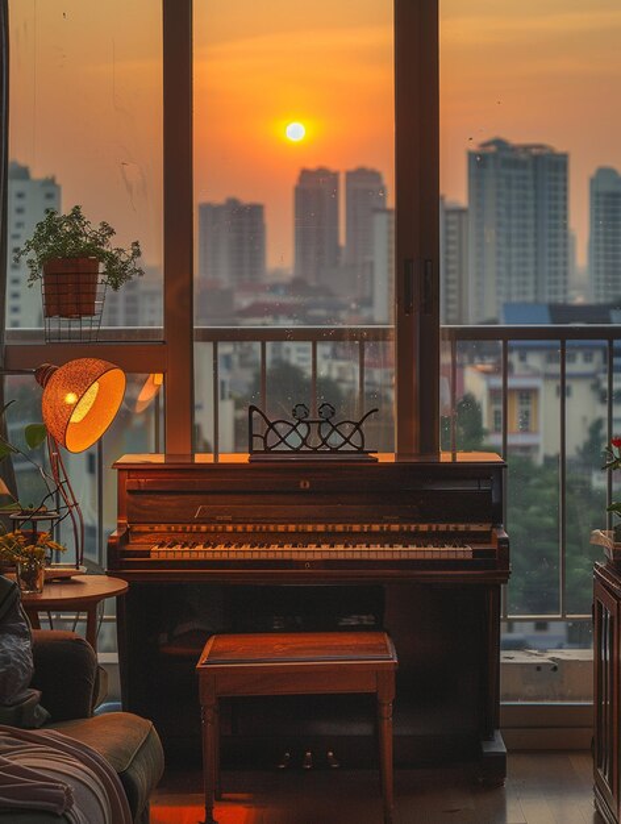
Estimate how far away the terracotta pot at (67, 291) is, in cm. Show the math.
Endpoints: (70, 257), (70, 319)
True size ≈ 19.7 cm
Apparent size = 319 - 257 = 62 px
Focal length ≈ 1360 px
Distance = focal length * true size / apparent size = 1360 * 19.7 / 62 = 432.1 cm
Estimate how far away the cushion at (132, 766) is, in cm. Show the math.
Endpoints: (60, 722), (146, 823)
True size ≈ 30.6 cm
Apparent size = sqrt((146 - 60)^2 + (823 - 722)^2) = 133 px
Distance = focal length * true size / apparent size = 1360 * 30.6 / 133 = 312.9 cm
